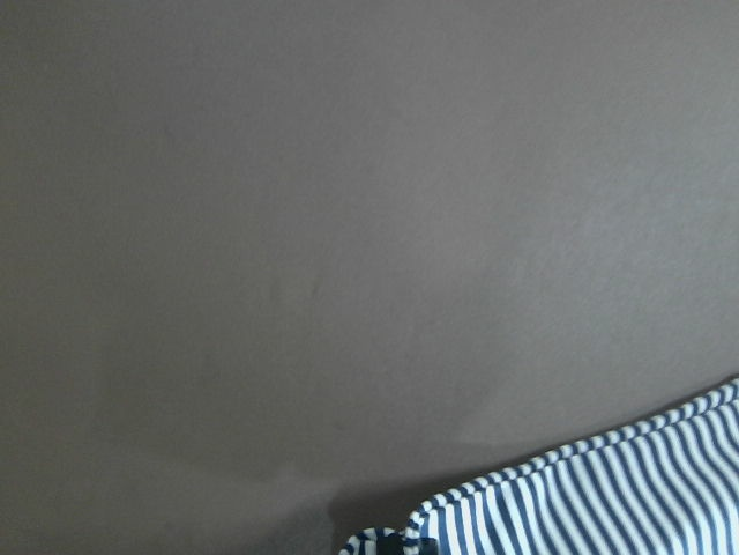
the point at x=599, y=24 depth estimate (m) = 0.203
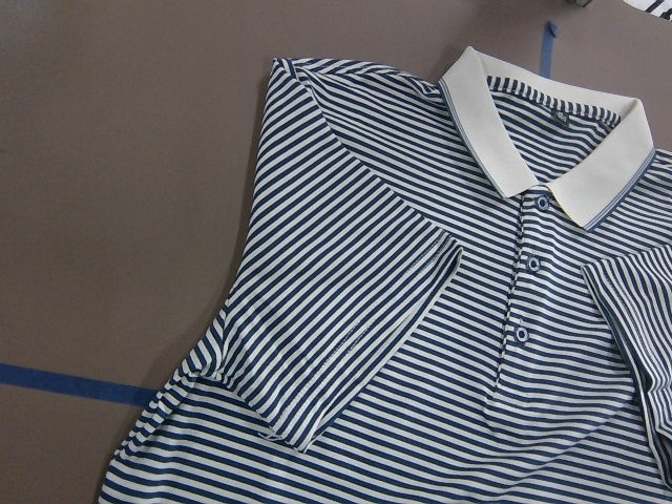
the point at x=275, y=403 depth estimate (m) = 0.276
